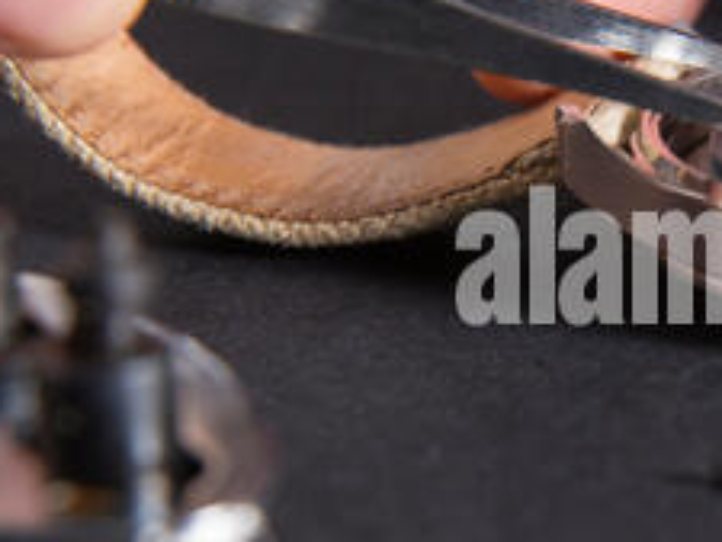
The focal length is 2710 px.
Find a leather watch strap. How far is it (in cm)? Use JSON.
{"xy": [271, 165], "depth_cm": 20.1}
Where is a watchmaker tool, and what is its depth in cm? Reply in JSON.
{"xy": [463, 11], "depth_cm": 17.0}
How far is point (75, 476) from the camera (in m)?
0.146
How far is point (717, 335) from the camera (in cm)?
18.1
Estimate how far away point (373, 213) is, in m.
0.192
